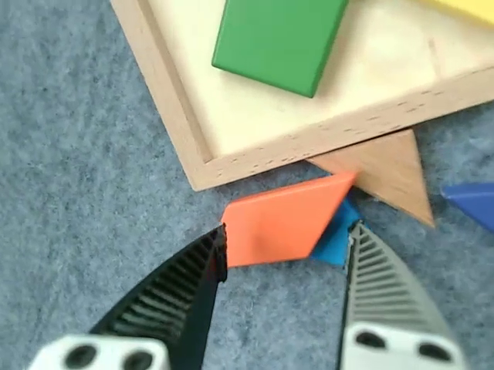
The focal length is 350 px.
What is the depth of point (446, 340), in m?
0.072
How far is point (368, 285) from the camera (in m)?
0.090
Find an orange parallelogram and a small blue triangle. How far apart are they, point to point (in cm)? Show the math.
Orange parallelogram: at (285, 220), depth ≈ 11.9 cm
Small blue triangle: at (337, 240), depth ≈ 12.4 cm
Gap across the image ≈ 2.0 cm
Depth gap = 12.4 - 11.9 = 0.5 cm
Total distance = sqrt(gap across the image^2 + depth gap^2) = sqrt(2.0^2 + 0.5^2) = 2.1 cm
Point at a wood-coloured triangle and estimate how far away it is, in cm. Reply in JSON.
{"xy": [386, 166], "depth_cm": 11.2}
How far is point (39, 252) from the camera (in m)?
0.178
